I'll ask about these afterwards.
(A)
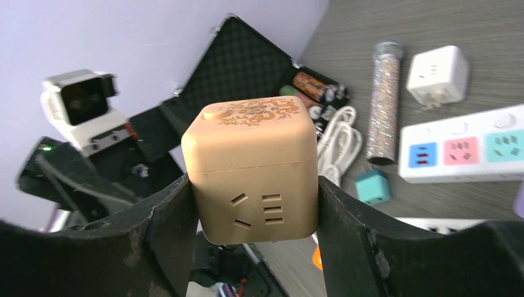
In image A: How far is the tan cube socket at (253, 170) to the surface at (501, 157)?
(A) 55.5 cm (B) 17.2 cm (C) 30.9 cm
C
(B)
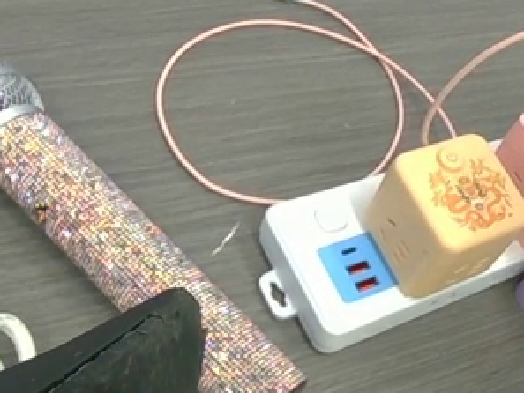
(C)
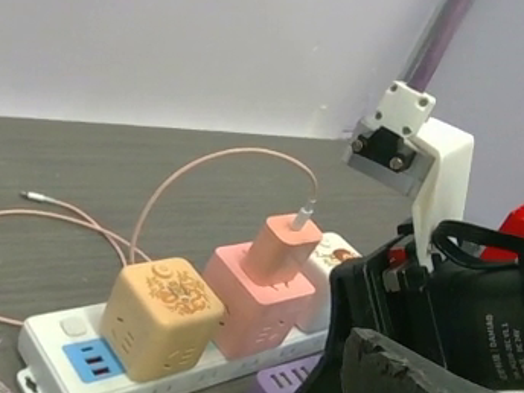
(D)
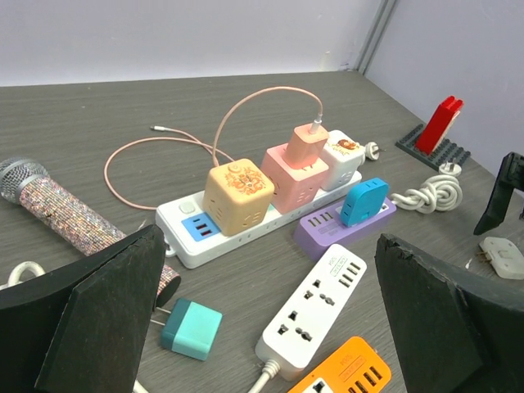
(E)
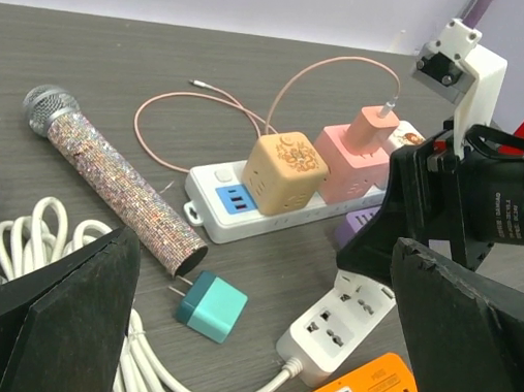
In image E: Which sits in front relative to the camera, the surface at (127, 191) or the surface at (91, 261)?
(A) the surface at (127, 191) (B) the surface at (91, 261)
B
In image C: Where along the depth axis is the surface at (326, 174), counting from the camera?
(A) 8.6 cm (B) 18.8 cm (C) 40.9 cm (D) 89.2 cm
D
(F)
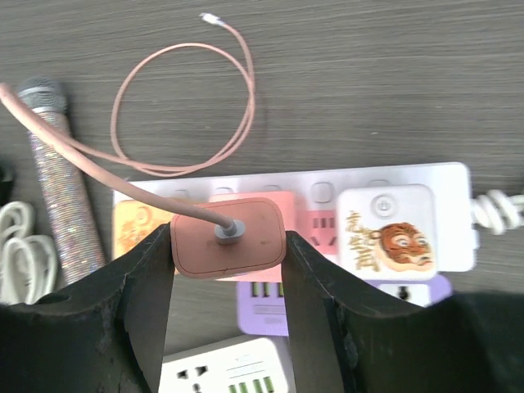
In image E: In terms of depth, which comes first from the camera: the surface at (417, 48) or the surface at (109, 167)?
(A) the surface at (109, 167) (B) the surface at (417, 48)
A
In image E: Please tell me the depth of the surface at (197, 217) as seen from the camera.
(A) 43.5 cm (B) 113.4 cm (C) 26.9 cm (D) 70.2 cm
A
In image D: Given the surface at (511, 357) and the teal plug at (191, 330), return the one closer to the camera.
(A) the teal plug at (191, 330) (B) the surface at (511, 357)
B
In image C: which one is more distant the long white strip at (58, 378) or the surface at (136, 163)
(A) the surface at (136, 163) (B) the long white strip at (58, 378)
A
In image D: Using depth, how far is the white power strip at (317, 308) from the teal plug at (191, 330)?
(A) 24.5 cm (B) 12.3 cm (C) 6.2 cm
B
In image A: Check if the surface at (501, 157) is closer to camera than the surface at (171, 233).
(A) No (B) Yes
A
